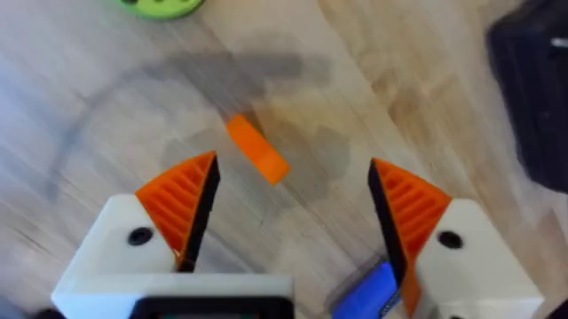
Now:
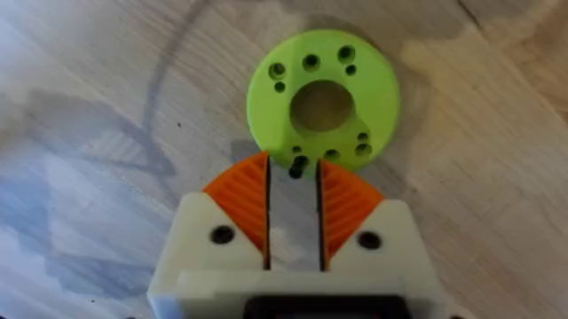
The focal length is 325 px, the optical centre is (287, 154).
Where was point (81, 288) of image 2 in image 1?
out of view
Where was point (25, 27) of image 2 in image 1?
out of view
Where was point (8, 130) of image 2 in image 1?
out of view
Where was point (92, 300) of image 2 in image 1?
out of view
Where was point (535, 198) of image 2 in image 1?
[315, 72]
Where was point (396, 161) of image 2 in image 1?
[216, 22]
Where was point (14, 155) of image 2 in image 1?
out of view
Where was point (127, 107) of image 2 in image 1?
out of view
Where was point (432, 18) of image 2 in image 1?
out of view
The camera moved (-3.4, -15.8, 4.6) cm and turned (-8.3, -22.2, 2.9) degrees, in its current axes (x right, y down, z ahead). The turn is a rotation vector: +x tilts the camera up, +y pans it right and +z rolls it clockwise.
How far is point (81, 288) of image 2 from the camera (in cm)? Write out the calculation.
Same point in image 1: out of view, so can't triangulate
Depth by eye ≈ 28.5 cm
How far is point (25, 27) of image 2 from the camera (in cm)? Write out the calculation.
Same point in image 1: out of view, so can't triangulate
Depth by eye ≈ 19.5 cm
